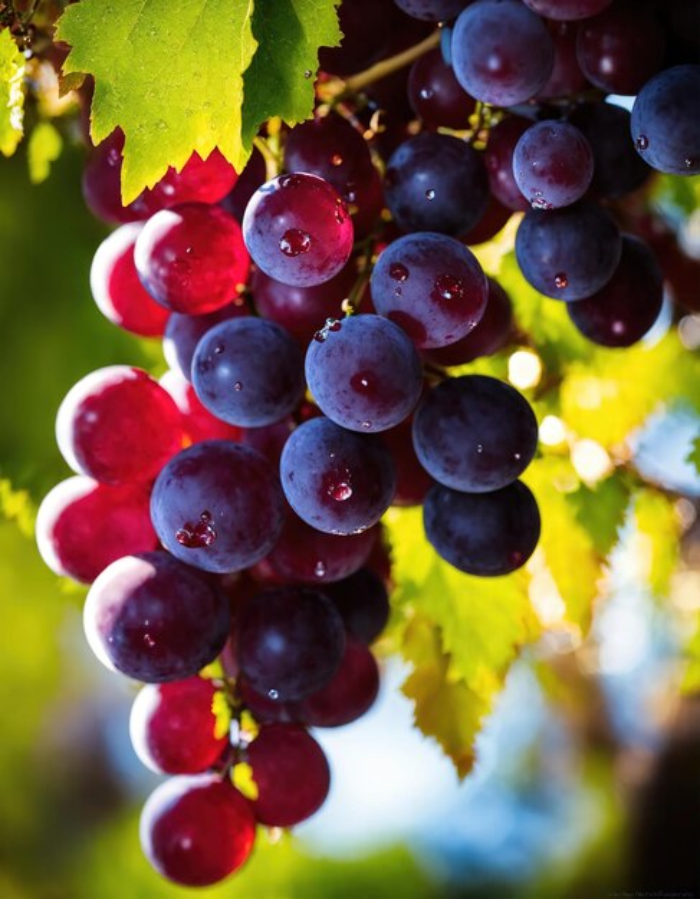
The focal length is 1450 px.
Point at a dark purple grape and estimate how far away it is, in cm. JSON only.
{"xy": [155, 618], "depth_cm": 22.0}
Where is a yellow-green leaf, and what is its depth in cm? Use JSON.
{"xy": [43, 151], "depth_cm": 29.2}
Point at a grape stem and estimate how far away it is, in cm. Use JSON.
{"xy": [375, 71], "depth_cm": 24.0}
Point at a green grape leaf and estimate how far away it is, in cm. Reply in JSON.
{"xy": [453, 635], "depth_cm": 26.4}
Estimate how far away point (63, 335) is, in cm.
29.7
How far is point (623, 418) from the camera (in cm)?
33.7
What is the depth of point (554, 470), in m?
0.290
